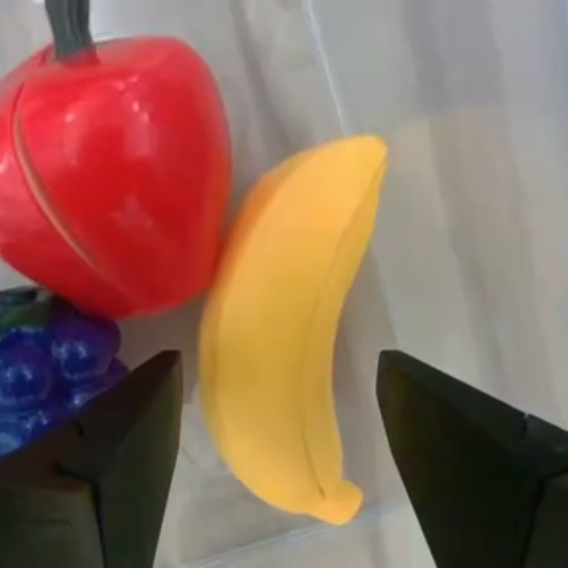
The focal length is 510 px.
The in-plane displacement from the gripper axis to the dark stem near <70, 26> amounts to 0.042 m left and 0.069 m up.
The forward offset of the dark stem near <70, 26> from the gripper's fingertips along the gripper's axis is 0.011 m.
